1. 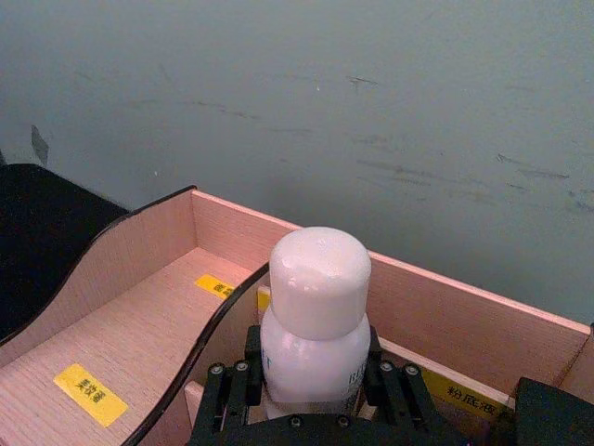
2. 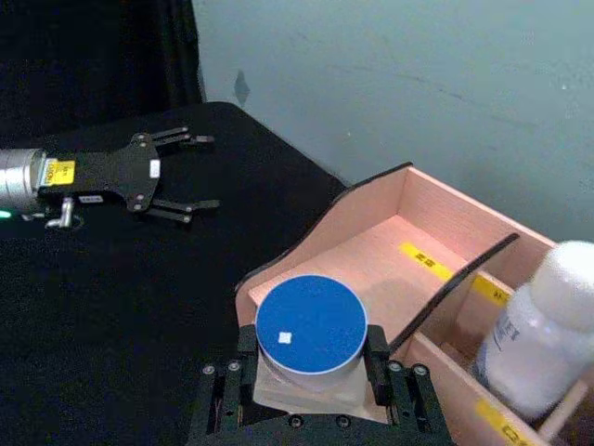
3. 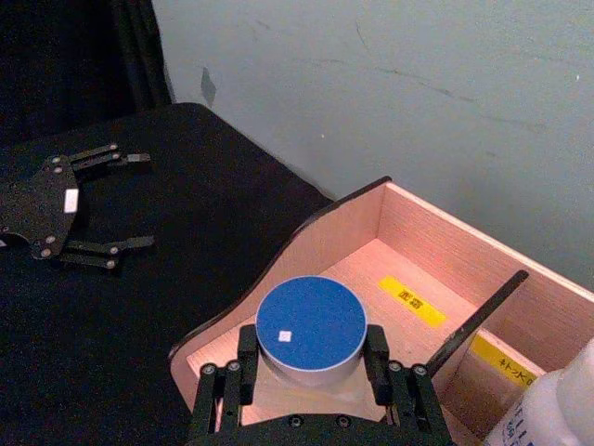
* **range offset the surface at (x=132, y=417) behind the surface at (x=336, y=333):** 132 mm.
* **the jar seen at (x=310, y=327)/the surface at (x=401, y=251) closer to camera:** The jar seen at (x=310, y=327).
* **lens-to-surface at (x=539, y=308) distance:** 209 mm.
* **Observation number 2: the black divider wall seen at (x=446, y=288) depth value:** 234 mm.
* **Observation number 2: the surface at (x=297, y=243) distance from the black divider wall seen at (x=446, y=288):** 116 mm.
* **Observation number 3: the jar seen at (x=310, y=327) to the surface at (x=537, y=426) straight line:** 84 mm.
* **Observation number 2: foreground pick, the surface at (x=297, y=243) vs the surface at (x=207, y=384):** The surface at (x=207, y=384).
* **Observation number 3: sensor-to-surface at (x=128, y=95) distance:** 841 mm.
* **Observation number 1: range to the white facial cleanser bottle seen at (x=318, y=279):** 109 mm.
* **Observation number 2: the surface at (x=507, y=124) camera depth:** 328 mm.
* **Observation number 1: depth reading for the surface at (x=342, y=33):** 258 mm.
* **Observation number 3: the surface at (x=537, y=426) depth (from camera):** 122 mm.
